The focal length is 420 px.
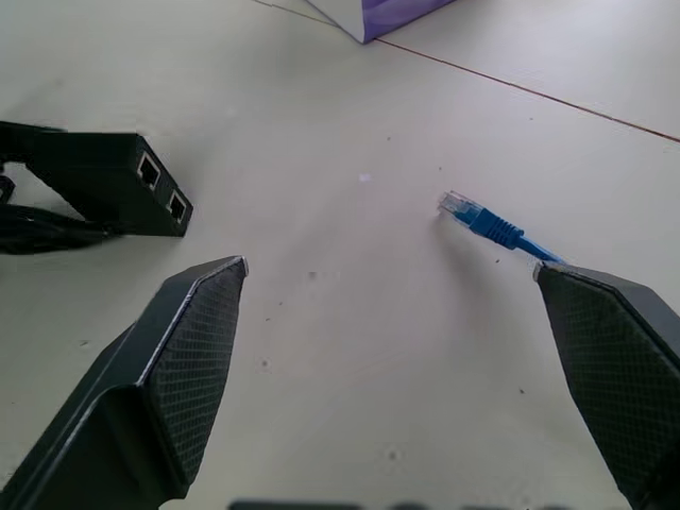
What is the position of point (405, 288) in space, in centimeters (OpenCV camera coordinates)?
(2.8, 1.4, 16.7)

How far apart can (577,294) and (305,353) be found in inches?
3.87

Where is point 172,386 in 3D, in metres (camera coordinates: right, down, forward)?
(-0.025, 0.020, 0.064)

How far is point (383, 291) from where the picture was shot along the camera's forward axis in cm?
16.8

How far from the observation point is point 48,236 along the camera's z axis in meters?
0.192

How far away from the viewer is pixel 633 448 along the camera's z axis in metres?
0.066

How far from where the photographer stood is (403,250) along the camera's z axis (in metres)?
0.176

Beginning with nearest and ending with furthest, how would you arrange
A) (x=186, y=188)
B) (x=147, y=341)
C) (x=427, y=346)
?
(x=147, y=341) → (x=427, y=346) → (x=186, y=188)

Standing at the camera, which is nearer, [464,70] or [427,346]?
[427,346]

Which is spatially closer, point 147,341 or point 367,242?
point 147,341

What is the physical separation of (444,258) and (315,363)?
0.067m

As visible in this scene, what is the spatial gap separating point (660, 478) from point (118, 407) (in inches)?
3.18

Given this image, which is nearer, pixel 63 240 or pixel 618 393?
pixel 618 393

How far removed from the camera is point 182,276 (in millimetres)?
82

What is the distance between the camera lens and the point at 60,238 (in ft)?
0.643

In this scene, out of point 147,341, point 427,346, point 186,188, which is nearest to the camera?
point 147,341

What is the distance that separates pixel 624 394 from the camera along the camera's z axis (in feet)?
0.224

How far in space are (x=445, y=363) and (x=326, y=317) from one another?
4.8 cm

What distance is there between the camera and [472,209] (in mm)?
170

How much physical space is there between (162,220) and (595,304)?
0.570 ft

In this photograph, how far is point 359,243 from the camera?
0.181 metres

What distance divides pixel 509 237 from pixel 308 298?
8.2 cm

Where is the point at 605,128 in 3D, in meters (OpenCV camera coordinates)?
(0.129, -0.060, 0.197)
